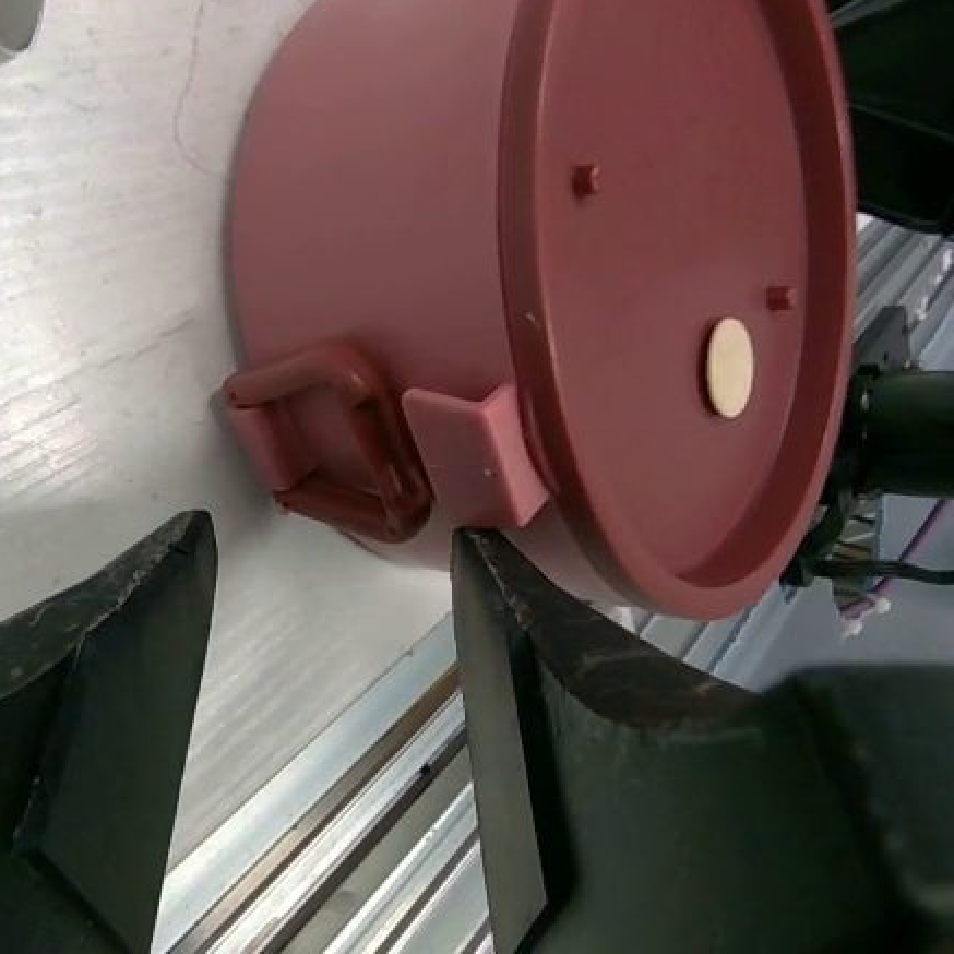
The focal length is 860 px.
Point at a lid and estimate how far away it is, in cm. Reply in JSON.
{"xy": [675, 169], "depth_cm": 16.3}
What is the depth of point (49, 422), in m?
0.14
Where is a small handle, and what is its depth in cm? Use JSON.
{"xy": [389, 516], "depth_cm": 14.6}
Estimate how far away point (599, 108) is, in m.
0.14
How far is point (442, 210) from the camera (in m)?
0.13
